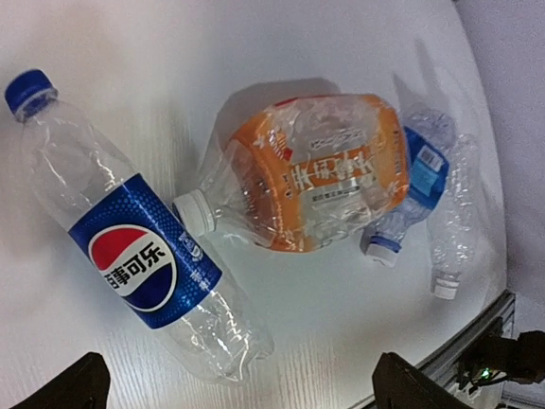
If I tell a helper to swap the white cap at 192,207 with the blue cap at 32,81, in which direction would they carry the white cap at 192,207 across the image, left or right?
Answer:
left
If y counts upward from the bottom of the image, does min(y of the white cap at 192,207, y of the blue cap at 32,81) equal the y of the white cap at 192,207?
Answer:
yes
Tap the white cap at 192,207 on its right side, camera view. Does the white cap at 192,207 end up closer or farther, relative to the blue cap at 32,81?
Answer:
closer
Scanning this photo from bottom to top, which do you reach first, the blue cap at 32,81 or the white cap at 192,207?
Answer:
the white cap
